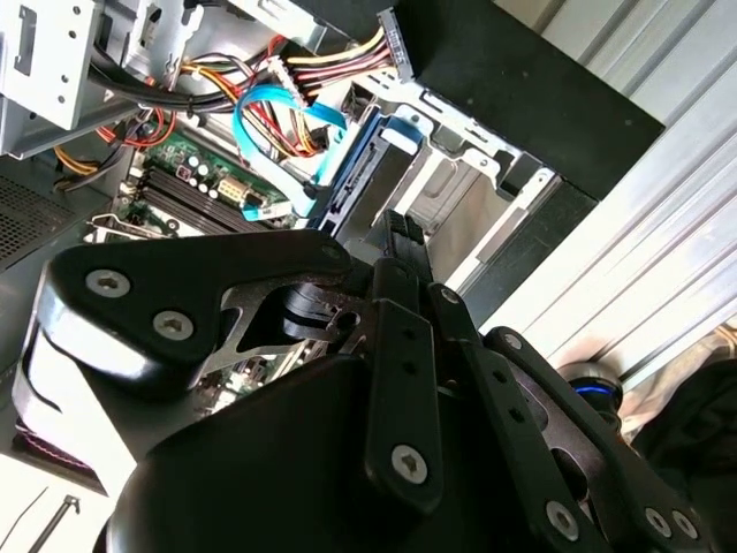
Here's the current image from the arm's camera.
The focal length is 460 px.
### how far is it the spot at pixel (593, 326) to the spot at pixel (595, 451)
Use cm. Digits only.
37.1

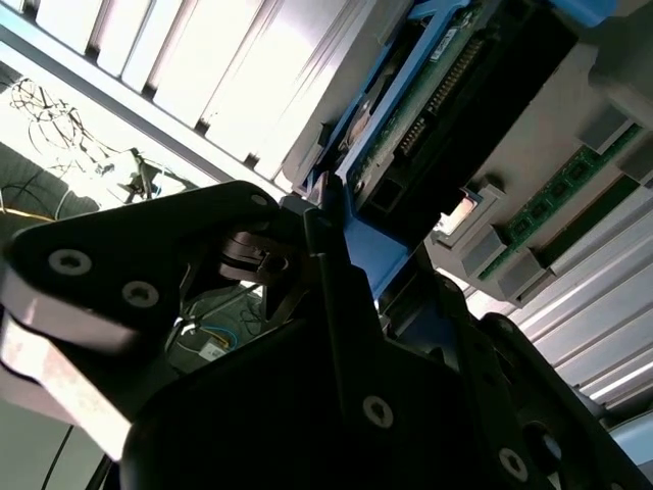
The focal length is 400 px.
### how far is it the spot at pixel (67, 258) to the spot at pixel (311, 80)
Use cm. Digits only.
21.5

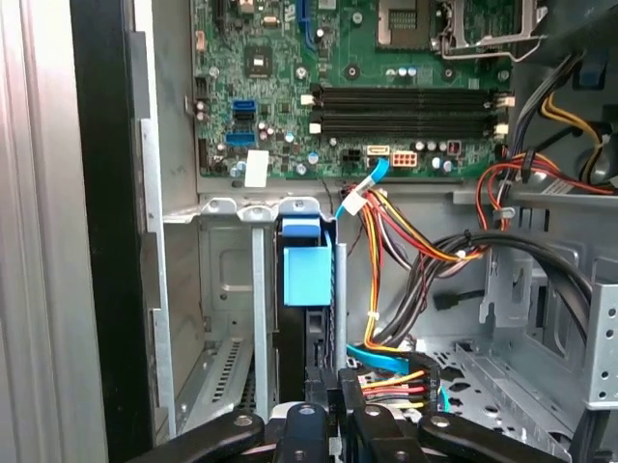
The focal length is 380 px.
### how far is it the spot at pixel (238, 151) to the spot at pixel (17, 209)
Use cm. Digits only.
19.4

